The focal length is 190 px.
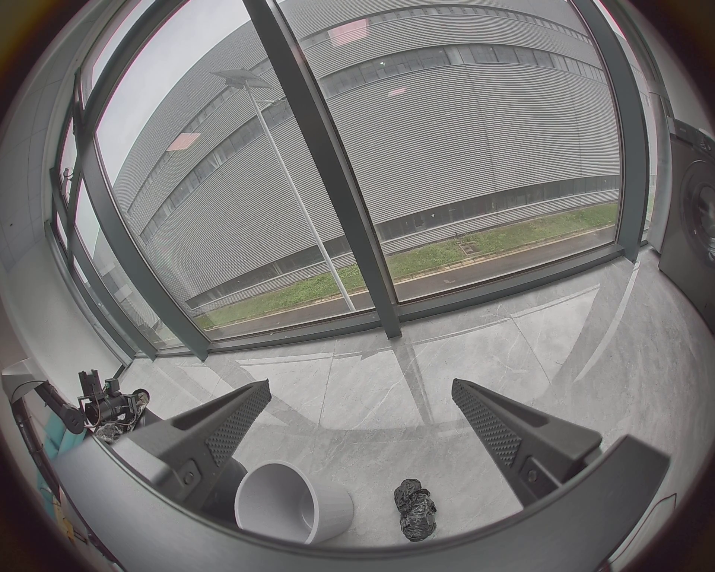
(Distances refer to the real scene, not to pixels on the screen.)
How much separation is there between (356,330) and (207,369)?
115.5 centimetres

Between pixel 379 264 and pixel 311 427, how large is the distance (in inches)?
25.49

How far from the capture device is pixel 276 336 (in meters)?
1.077

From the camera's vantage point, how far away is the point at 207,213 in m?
0.726

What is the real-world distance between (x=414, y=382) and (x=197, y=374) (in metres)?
1.492

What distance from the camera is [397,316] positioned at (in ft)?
2.554

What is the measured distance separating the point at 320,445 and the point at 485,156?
115.5 centimetres

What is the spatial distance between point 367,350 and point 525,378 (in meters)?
0.615

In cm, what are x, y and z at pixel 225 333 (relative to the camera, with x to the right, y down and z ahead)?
(-96.2, 34.2, 122.9)

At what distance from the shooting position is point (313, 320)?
1.049 m

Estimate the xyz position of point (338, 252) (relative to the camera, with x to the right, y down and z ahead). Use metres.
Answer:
(-0.077, -0.144, 0.806)

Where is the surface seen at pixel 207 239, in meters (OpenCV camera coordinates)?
(-0.747, -0.238, 0.805)

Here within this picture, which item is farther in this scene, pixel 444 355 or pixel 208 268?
pixel 208 268

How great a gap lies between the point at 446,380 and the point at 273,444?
689 millimetres

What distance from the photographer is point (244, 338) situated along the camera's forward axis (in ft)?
3.871

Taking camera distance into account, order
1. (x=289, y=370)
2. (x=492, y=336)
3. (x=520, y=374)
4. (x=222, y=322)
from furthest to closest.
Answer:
(x=222, y=322) → (x=289, y=370) → (x=492, y=336) → (x=520, y=374)

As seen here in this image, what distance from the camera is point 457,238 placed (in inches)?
28.02

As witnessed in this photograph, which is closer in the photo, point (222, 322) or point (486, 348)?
point (486, 348)

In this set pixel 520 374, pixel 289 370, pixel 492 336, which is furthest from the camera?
pixel 289 370

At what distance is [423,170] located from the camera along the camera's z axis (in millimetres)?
584

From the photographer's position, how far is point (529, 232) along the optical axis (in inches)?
25.48

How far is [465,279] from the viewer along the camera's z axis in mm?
802
